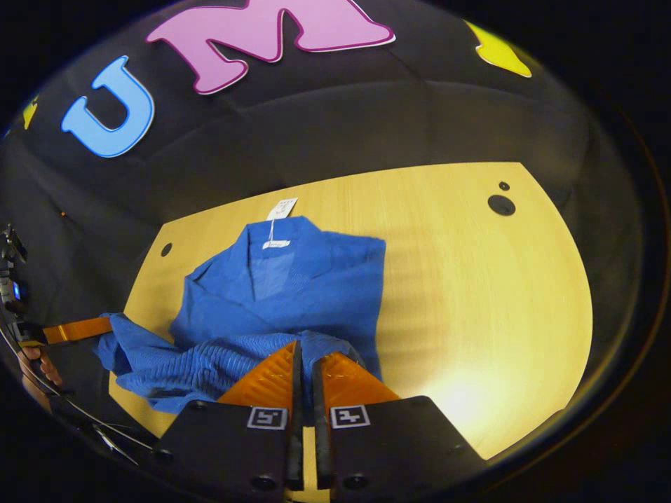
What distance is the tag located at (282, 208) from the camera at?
around 478 millimeters
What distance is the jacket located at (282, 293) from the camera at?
around 330 millimeters
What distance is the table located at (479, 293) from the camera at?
around 255 millimeters
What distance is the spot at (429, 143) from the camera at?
around 386 millimeters
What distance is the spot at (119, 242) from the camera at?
around 577 millimeters
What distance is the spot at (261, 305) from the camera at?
around 326 millimeters
